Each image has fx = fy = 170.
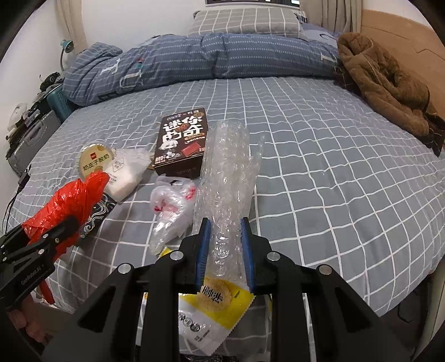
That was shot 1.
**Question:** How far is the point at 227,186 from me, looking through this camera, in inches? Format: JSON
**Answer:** {"answer_in": 5.0}

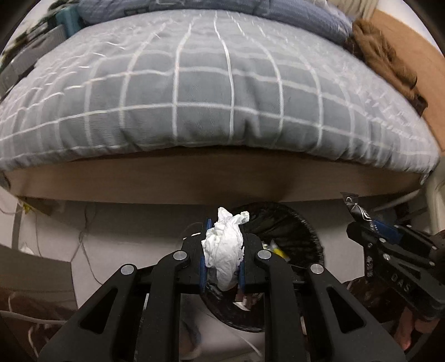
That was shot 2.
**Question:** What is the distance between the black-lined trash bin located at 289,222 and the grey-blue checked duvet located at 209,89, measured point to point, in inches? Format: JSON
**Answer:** {"answer_in": 13.6}

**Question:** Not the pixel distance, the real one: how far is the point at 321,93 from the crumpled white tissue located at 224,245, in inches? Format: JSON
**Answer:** {"answer_in": 6.8}

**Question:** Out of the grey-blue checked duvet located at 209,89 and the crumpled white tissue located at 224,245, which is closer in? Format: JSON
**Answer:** {"answer": "crumpled white tissue"}

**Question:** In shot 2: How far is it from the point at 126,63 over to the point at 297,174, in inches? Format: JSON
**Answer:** {"answer_in": 10.9}

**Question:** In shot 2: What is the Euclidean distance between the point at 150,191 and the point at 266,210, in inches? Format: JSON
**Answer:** {"answer_in": 9.5}

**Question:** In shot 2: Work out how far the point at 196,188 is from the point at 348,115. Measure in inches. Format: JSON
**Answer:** {"answer_in": 9.7}

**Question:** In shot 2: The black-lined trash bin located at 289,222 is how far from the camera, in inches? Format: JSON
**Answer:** {"answer_in": 14.7}

